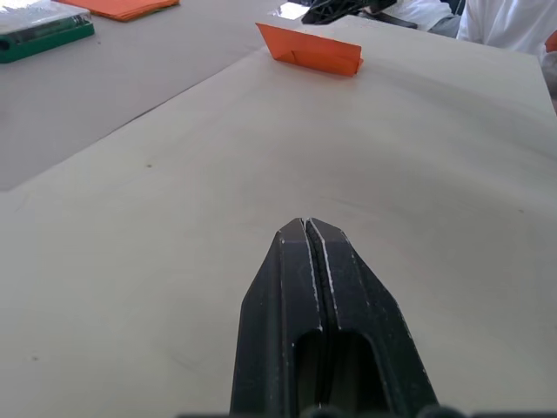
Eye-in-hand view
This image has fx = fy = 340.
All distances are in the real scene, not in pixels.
Going straight from point [417, 19] to point [334, 243] covers 1.221m.
Point [388, 313] and point [318, 387] sit about 0.019m from each other.
Going straight from point [302, 286] to point [345, 254] covers 0.013m.
Point [417, 19] lies at roughly 1.054m from the camera.
The camera is separated from point [334, 243] by 0.074m.
Point [302, 286] appears at a camera distance of 0.064m.
